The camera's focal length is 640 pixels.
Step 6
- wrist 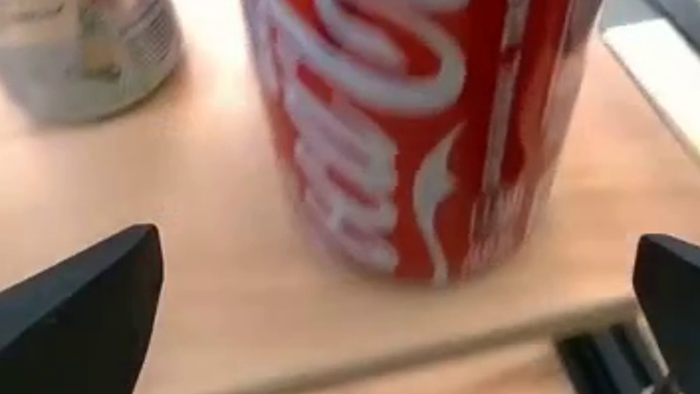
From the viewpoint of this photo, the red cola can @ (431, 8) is 8.3 centimetres away.
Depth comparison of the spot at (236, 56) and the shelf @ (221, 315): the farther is the spot at (236, 56).
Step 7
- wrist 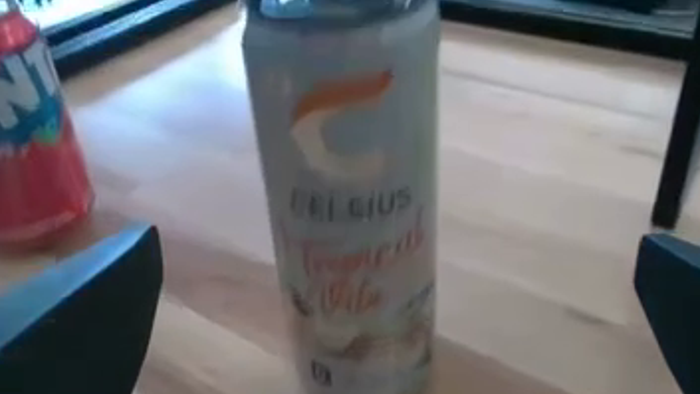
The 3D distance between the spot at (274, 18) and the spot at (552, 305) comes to 18.8 centimetres.
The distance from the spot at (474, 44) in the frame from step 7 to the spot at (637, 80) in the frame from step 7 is 12.9 centimetres.
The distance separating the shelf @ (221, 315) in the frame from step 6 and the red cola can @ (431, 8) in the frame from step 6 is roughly 9.4 centimetres.
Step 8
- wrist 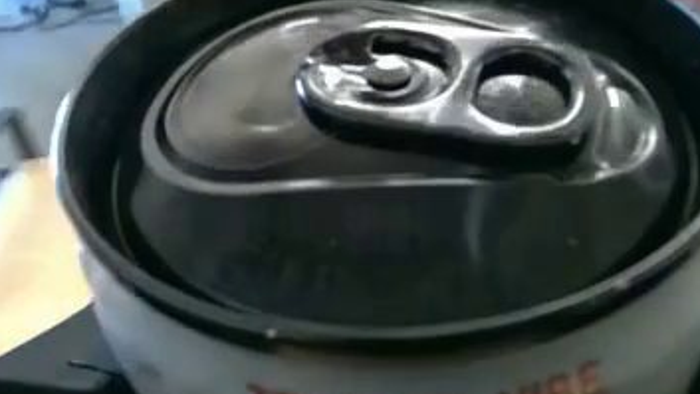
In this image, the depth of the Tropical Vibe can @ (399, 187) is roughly 6.0 centimetres.
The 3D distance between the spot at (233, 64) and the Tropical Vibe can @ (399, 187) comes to 2.8 centimetres.
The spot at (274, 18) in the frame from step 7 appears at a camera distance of 16.0 centimetres.
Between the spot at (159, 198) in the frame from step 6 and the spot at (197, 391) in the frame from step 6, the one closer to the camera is the spot at (197, 391) in the frame from step 6.
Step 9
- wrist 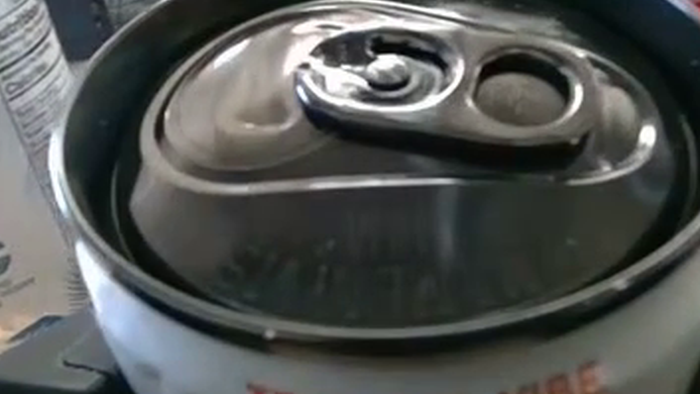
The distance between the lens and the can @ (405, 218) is 5.9 centimetres.
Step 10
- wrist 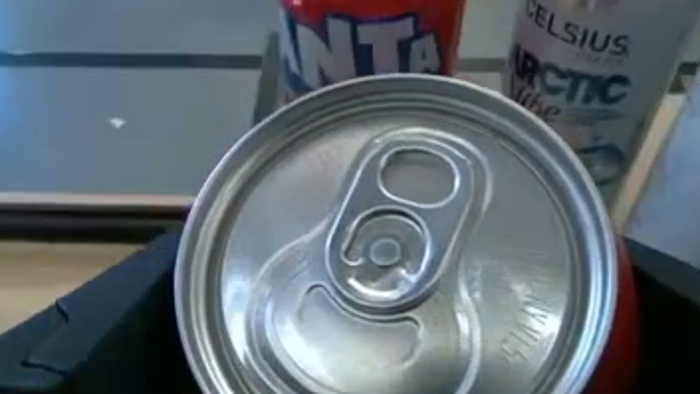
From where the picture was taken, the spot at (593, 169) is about 23.8 centimetres away.
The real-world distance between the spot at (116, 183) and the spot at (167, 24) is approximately 74.7 centimetres.
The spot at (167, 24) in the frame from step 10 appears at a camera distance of 219.4 centimetres.
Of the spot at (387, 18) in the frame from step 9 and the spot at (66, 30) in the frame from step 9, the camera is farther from the spot at (66, 30) in the frame from step 9.
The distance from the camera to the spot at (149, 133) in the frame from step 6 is 18.5 centimetres.
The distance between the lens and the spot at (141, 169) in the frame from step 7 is 39.6 centimetres.
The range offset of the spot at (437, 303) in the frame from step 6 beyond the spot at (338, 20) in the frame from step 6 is 6.2 centimetres.
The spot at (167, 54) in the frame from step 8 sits 7.9 centimetres from the camera.
